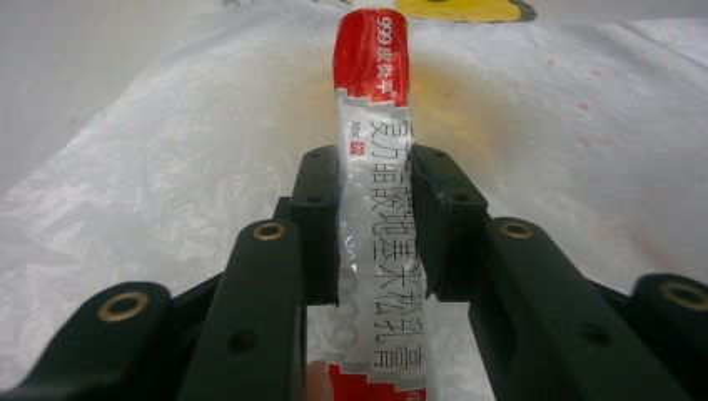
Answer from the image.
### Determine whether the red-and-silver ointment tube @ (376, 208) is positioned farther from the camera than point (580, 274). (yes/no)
yes

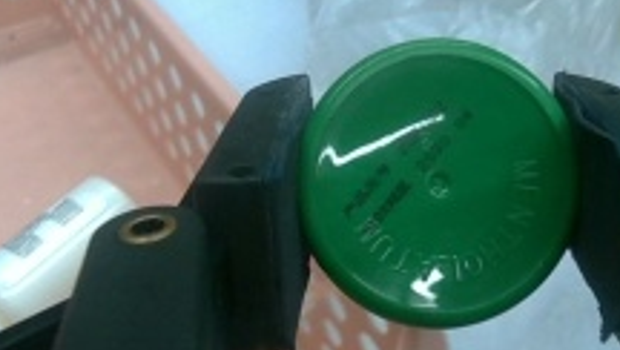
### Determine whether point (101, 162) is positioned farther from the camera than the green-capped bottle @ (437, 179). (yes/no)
yes

